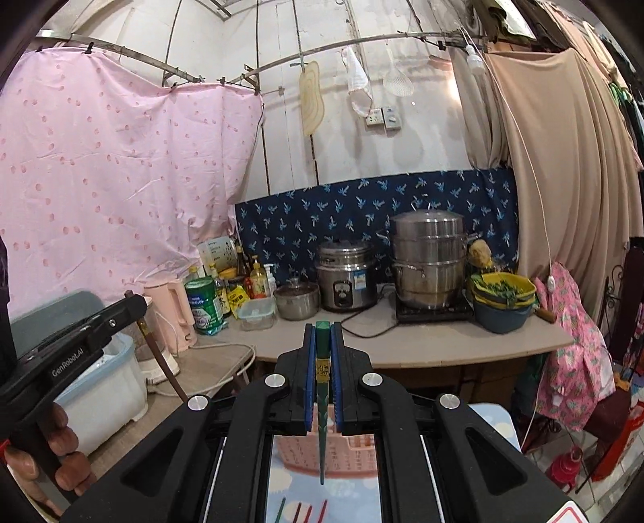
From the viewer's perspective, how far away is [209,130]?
0.958 metres

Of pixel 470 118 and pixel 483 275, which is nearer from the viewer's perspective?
pixel 483 275

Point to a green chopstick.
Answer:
(323, 401)

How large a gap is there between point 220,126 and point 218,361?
1.052m

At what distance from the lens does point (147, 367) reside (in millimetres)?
543

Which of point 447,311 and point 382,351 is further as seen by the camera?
point 447,311

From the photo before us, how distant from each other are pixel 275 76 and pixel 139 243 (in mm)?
1185

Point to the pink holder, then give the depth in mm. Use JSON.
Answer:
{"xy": [345, 455], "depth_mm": 316}

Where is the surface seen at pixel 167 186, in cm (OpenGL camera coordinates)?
(-64.4, 34.7, -83.8)

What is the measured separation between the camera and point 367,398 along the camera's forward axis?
7.1 cm

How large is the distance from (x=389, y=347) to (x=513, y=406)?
68.0cm

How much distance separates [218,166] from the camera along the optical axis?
1045 millimetres

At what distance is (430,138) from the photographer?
1.053 metres

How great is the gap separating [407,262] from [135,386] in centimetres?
84.7

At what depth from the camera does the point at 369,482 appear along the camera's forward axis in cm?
31.6

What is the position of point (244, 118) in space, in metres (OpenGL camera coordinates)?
(-0.423, 0.816, -1.113)

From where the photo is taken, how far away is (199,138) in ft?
3.080

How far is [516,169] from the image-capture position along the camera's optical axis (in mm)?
777
